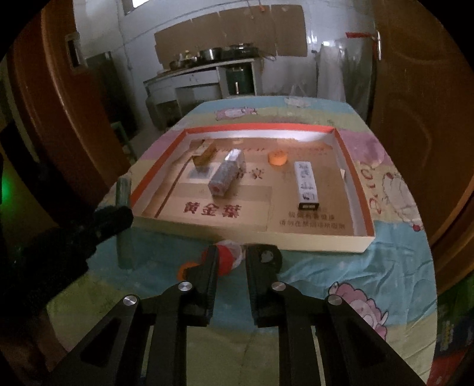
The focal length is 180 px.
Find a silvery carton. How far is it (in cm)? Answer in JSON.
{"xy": [226, 173], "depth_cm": 24.2}
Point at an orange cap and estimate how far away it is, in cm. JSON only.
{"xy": [278, 158], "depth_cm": 25.9}
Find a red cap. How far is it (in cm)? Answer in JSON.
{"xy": [225, 261], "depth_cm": 16.2}
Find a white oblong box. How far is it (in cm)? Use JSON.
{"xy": [306, 185], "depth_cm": 21.5}
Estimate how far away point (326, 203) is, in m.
0.206
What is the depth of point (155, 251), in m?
0.203
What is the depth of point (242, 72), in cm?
139.1
